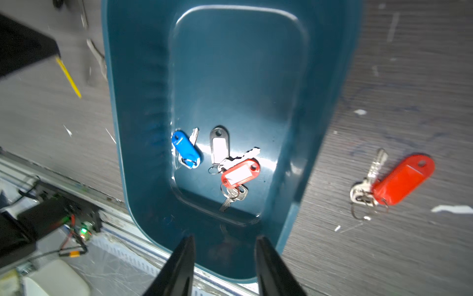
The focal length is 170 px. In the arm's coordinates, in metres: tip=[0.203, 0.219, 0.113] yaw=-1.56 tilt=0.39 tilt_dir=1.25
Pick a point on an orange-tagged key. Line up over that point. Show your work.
Orange-tagged key: pixel (416, 168)
Where the gripper would land: (264, 168)
Error right in the picture: about 0.121 m
Error up in the picture: about 0.022 m
Picture right, in the arm's axes = (cos(yaw), sin(yaw)) = (cos(-1.56), sin(-1.56)) = (0.011, -1.000)
Picture up, in the arm's axes = (-sin(yaw), cos(yaw)) = (1.000, 0.011)
Move = error right * picture right + error up * picture up = 0.121 * (0.011, -1.000) + 0.022 * (1.000, 0.011) = (0.023, -0.121) m
Goal = tip + move = (0.203, 0.219) + (0.023, -0.121) = (0.226, 0.098) m
Length of the move = sqrt(0.023^2 + (-0.121)^2) = 0.123 m
Lined up already (within 0.02 m)? 0.123 >= 0.02, so no
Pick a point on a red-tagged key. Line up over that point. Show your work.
Red-tagged key: pixel (242, 173)
Where the gripper would land: (264, 168)
Error right in the picture: about -0.024 m
Error up in the picture: about -0.008 m
Picture right, in the arm's axes = (cos(yaw), sin(yaw)) = (cos(-1.56), sin(-1.56)) = (0.011, -1.000)
Picture up, in the arm's axes = (-sin(yaw), cos(yaw)) = (1.000, 0.011)
Move = error right * picture right + error up * picture up = -0.024 * (0.011, -1.000) + (-0.008) * (1.000, 0.011) = (-0.008, 0.024) m
Goal = tip + move = (0.203, 0.219) + (-0.008, 0.024) = (0.195, 0.243) m
Length of the move = sqrt((-0.008)^2 + 0.024^2) = 0.025 m
Lined up already (within 0.02 m)? 0.025 >= 0.02, so no
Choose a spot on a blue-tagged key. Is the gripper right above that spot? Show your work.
Blue-tagged key: pixel (189, 157)
Where the gripper would land: (264, 168)
Error right in the picture: about -0.091 m
Error up in the picture: about 0.002 m
Picture right, in the arm's axes = (cos(yaw), sin(yaw)) = (cos(-1.56), sin(-1.56)) = (0.011, -1.000)
Picture up, in the arm's axes = (-sin(yaw), cos(yaw)) = (1.000, 0.011)
Move = error right * picture right + error up * picture up = -0.091 * (0.011, -1.000) + 0.002 * (1.000, 0.011) = (0.001, 0.091) m
Goal = tip + move = (0.203, 0.219) + (0.001, 0.091) = (0.204, 0.310) m
Length of the move = sqrt(0.001^2 + 0.091^2) = 0.091 m
Lined up (within 0.02 m)? 0.091 >= 0.02, so no
